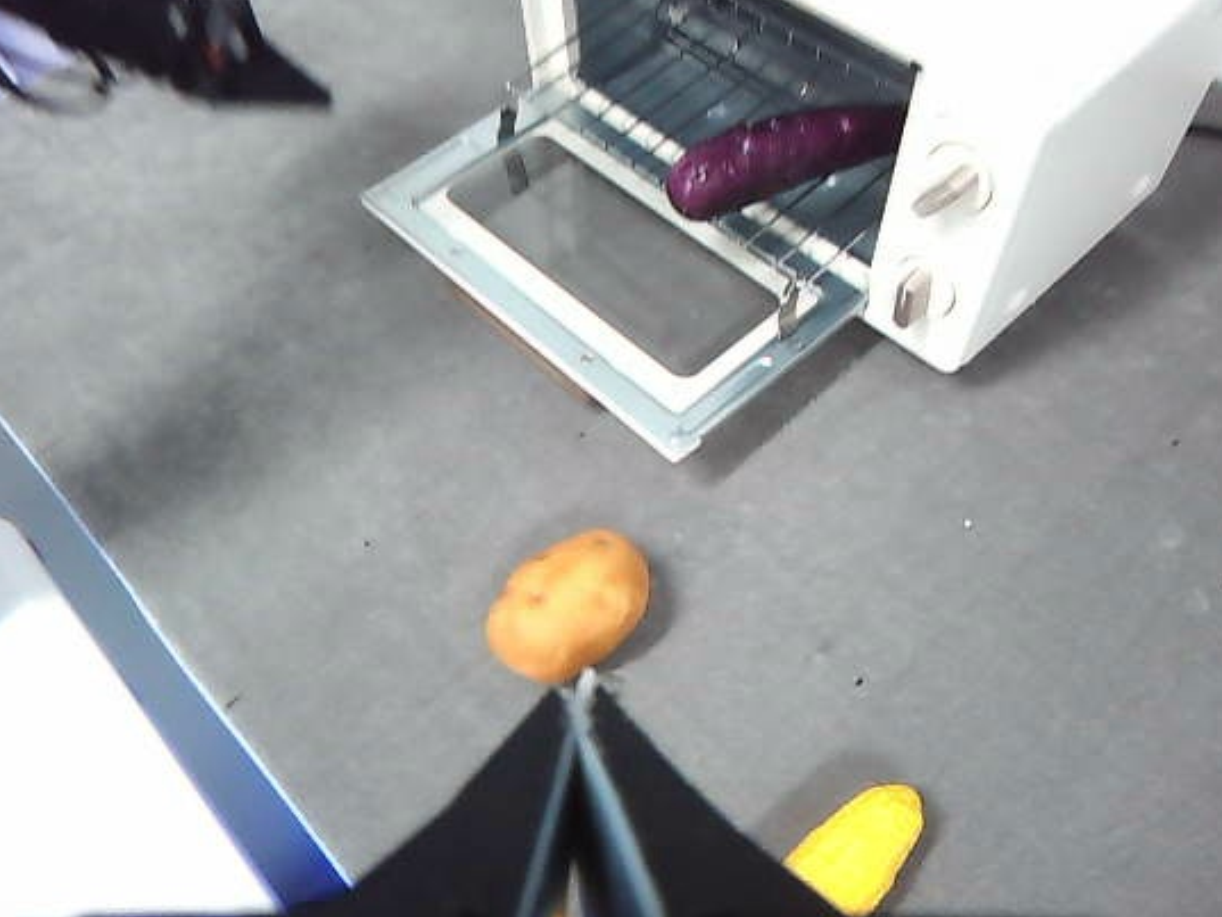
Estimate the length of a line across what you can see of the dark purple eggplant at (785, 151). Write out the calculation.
Real span ≈ 3.7 cm
Edges: (773, 117), (798, 183)
Apparent span = √((798 - 773)² + (183 - 117)²) = 71 px
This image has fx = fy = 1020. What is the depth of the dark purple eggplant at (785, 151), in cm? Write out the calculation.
Distance from the camera = focal length × real span / apparent span = 1020 × 3.7 / 71 = 53.2 cm
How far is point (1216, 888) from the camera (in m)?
0.471
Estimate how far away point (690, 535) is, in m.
0.581
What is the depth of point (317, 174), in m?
0.745
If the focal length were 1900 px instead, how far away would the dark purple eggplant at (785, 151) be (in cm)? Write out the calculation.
Distance from the camera = focal length × real span / apparent span = 1900 × 3.7 / 71 = 99.0 cm
